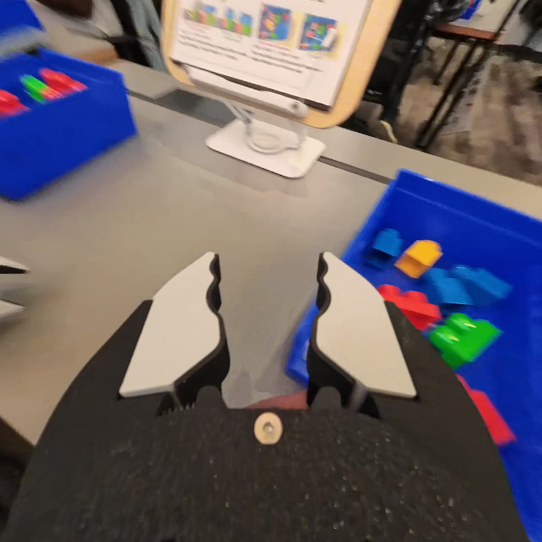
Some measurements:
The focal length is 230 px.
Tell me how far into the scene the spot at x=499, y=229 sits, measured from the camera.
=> 11.3in
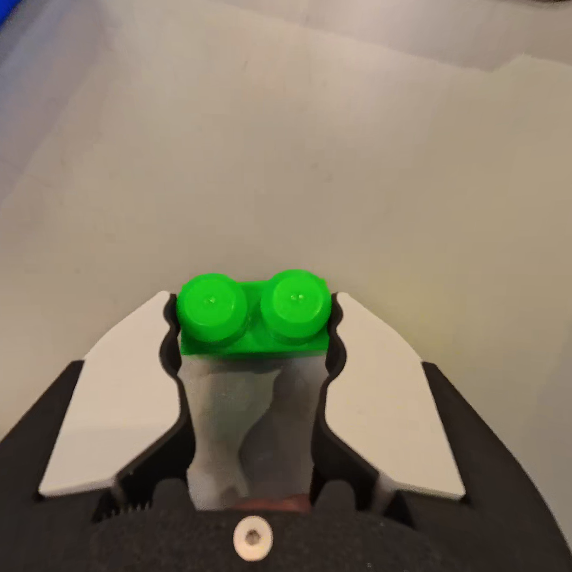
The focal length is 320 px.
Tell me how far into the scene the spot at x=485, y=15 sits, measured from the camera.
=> 9.2in
